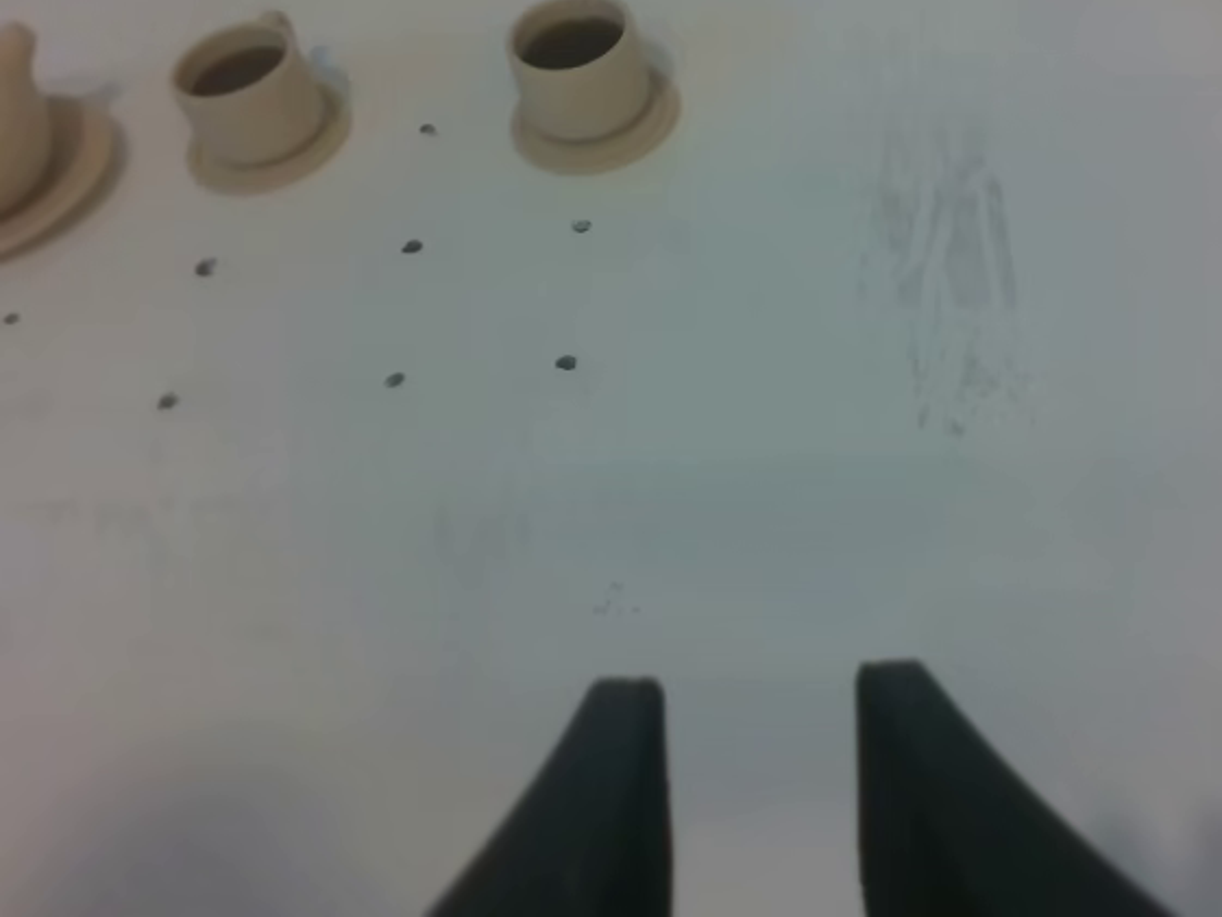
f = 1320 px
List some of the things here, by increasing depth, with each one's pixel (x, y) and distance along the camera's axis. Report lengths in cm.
1. beige cup: [249, 96], 55.0 cm
2. beige cup: [27, 138], 56.0 cm
3. beige saucer: [663, 109], 56.0 cm
4. beige saucer: [214, 175], 58.4 cm
5. beige saucer: [83, 133], 60.4 cm

